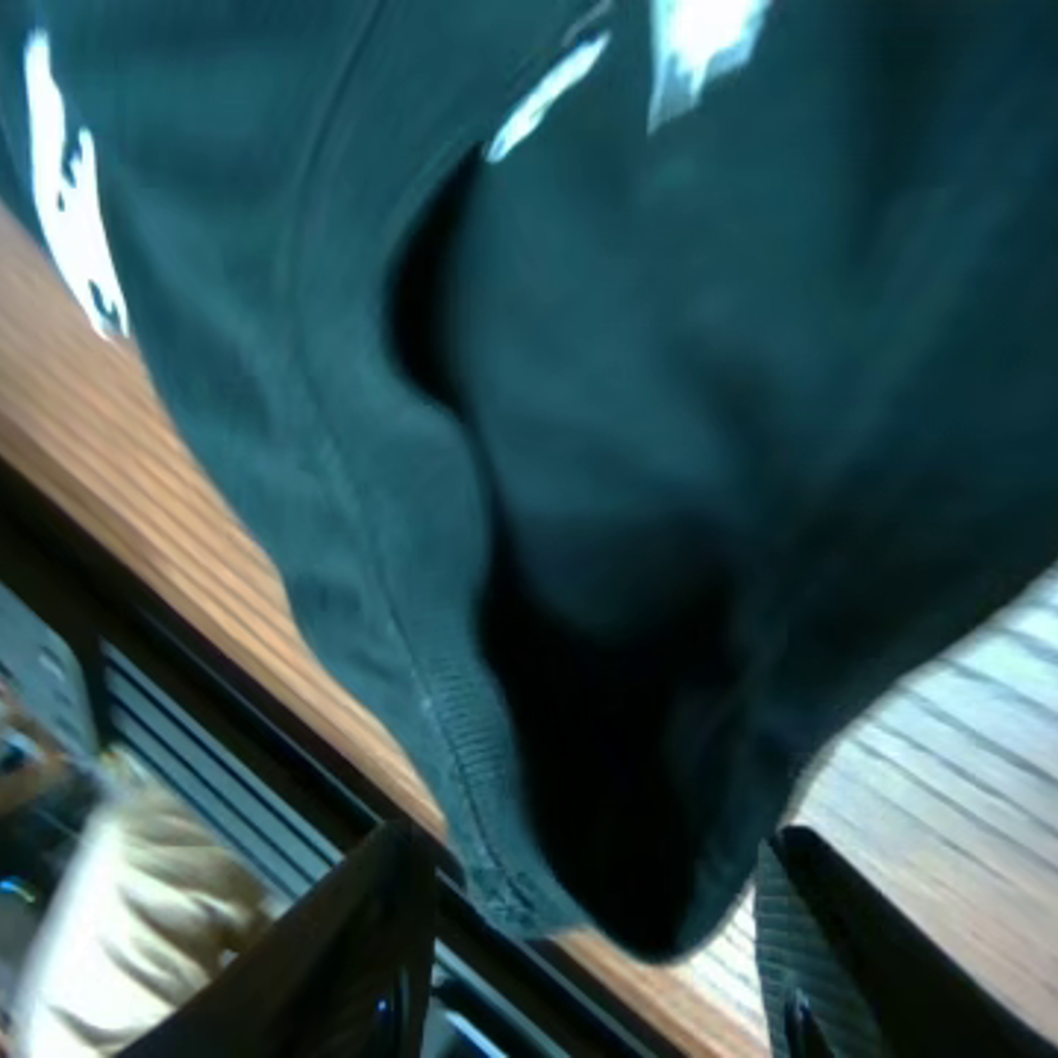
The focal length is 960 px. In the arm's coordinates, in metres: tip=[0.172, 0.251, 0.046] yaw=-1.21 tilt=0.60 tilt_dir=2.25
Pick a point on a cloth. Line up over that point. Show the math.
Cloth: at (668, 392)
Going straight down, the gripper lands at: (711, 715)
Offset right in the picture ≈ -0.009 m
Offset up in the picture ≈ 0.040 m
Picture right, in the arm's axes = (cos(yaw), sin(yaw)) = (cos(-1.21), sin(-1.21)) = (0.353, -0.936)
Picture up, in the arm's axes = (-sin(yaw), cos(yaw)) = (0.936, 0.353)
Move = offset right * picture right + offset up * picture up = -0.009 * (0.353, -0.936) + 0.040 * (0.936, 0.353) = (0.034, 0.023) m
Target = tip + move = (0.172, 0.251) + (0.034, 0.023) = (0.206, 0.274) m
Length of the move = sqrt(0.034^2 + 0.023^2) = 0.041 m
Lined up to begin with (within 0.02 m)? 0.041 >= 0.02, so no
